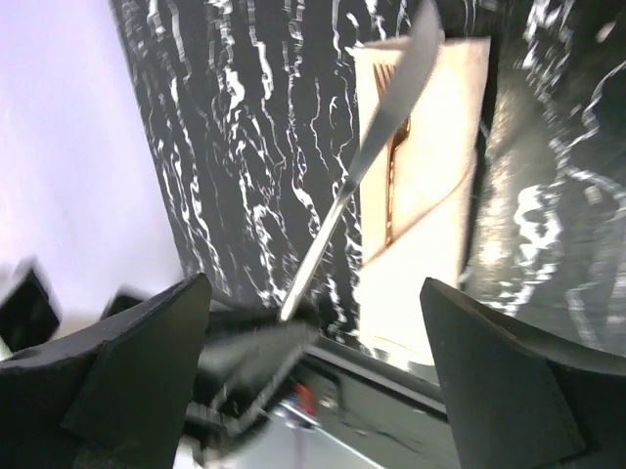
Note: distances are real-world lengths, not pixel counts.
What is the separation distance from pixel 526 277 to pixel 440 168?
0.102 metres

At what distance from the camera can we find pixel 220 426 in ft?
0.734

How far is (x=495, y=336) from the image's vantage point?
0.088m

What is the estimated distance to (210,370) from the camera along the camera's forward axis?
21.8 centimetres

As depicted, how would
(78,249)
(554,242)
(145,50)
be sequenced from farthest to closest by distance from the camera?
(78,249) > (145,50) > (554,242)

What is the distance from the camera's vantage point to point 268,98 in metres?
0.383

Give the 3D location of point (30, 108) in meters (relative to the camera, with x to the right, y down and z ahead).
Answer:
(-0.388, -0.176, 0.514)

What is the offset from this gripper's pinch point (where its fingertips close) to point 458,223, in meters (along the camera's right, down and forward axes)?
(0.102, -0.030, 0.123)

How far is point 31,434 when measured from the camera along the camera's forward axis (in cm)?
5.8

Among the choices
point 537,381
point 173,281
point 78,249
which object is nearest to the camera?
point 537,381

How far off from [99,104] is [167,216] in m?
0.194

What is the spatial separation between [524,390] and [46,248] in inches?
25.72

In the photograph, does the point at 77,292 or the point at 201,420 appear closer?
the point at 201,420

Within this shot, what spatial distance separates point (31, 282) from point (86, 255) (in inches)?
17.52

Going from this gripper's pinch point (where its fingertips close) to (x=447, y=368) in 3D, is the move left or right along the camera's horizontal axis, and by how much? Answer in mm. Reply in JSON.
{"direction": "right", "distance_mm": 41}

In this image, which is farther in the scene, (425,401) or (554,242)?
(425,401)

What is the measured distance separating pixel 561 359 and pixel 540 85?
0.214 m

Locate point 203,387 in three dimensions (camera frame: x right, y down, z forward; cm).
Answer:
(-6.6, 8.8, 22.4)

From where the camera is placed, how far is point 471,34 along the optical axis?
0.244 m

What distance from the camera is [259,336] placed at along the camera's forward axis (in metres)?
0.214

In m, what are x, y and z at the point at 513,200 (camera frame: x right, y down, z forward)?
(0.135, -0.026, 0.263)

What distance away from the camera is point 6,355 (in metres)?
0.184

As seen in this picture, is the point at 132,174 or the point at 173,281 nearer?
the point at 132,174

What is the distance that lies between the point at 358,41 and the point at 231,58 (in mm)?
162

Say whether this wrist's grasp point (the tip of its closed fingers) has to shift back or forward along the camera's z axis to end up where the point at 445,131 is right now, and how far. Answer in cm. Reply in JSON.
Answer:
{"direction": "forward", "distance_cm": 10.5}

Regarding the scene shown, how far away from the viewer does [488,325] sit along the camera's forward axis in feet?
0.313

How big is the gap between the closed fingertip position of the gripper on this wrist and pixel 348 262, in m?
0.243
